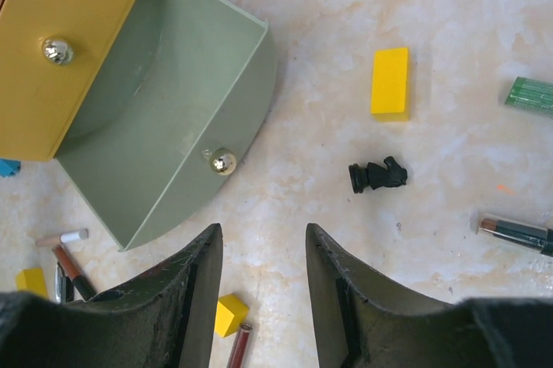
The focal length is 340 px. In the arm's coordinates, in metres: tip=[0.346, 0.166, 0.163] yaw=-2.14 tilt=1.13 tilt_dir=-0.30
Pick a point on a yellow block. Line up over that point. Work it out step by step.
Yellow block: at (390, 85)
Where the gripper would land: (355, 239)
Error right in the image ≈ 0.041 m
Error up in the image ≈ 0.112 m
Image right, in the arm's axes = (cos(yaw), sin(yaw)) = (cos(-2.14), sin(-2.14)) = (-0.539, -0.842)
Image up, in the arm's axes = (-sin(yaw), cos(yaw)) = (0.842, -0.539)
Move = error right · image right + error up · image up = 0.041 · (-0.539, -0.842) + 0.112 · (0.842, -0.539) = (0.072, -0.095) m
Goal = tip + move = (0.346, 0.166) + (0.072, -0.095) = (0.418, 0.071) m
Distance to move = √(0.072² + (-0.095)²) = 0.119 m
Lined up before the move (within 0.02 m)? 0.119 ≥ 0.02, so no
